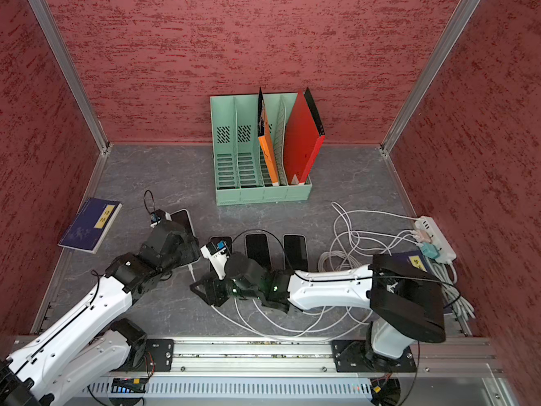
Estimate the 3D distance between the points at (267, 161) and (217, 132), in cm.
29.4
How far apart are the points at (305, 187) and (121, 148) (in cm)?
75.6
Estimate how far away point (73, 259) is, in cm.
93.6
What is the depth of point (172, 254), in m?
0.629
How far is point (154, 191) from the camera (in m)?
1.096
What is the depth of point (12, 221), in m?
0.757
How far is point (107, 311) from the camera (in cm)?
49.7
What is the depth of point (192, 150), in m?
1.218
